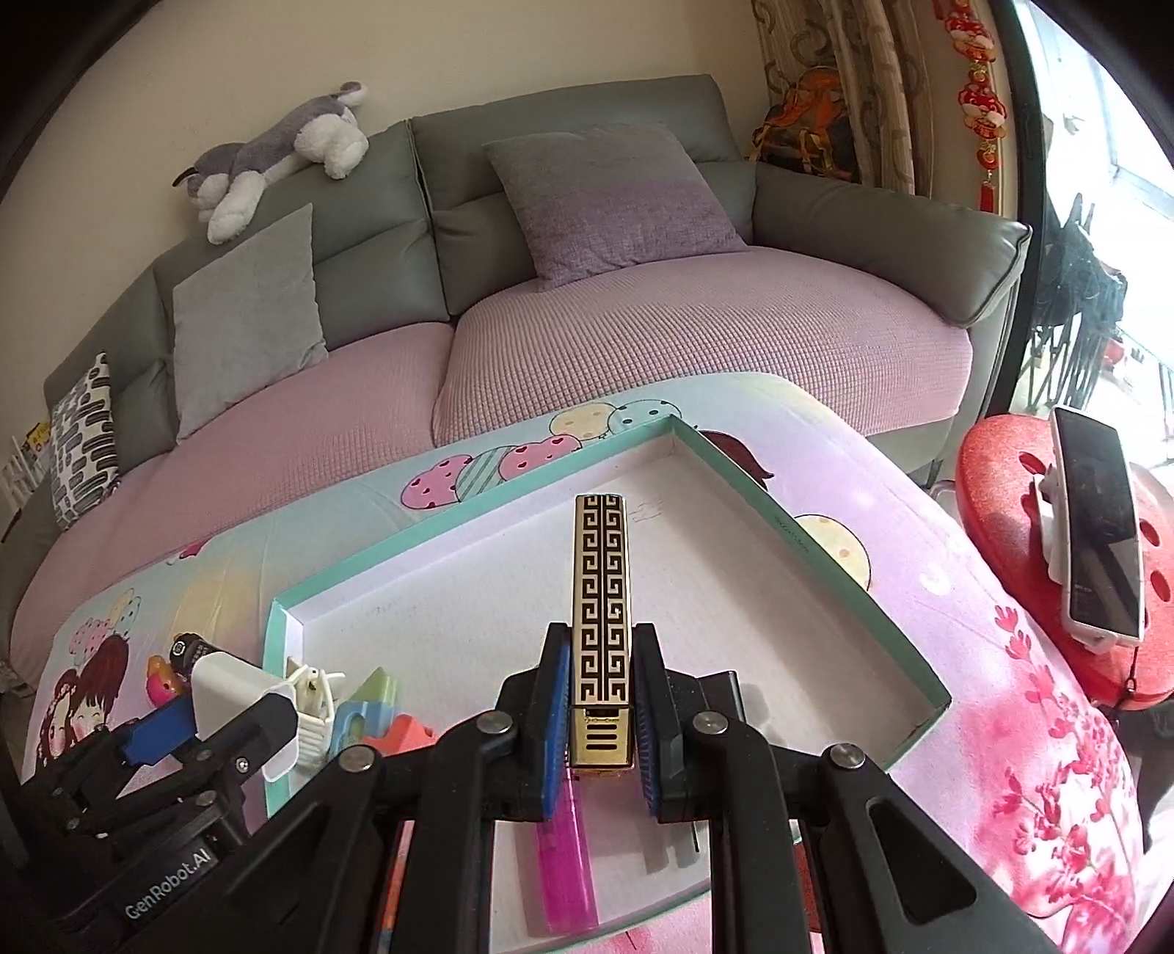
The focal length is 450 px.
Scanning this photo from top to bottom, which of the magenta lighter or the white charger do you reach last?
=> the magenta lighter
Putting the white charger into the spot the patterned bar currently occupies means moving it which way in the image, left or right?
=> right
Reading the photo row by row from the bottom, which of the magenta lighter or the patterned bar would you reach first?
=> the magenta lighter
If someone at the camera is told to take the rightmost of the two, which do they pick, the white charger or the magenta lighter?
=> the magenta lighter
